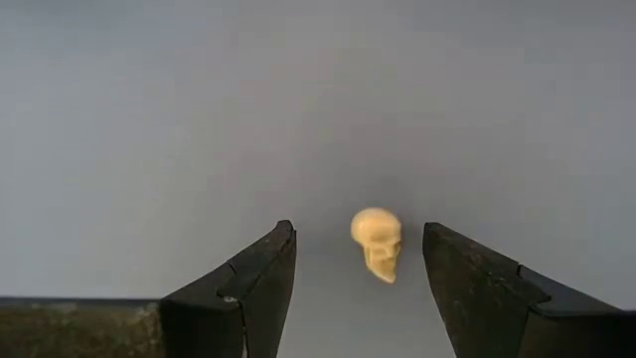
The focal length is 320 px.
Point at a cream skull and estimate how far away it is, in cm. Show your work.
Position in the image: (378, 242)
Edges: (376, 207), (376, 275)
Span in the image = 275 - 207 = 68 px
True span: about 2.3 cm
Depth = focal length * true span / span in the image = 320 * 2.3 / 68 = 10.8 cm
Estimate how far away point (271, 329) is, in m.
0.081
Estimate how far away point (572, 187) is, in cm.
11.1
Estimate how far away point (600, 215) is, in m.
0.110
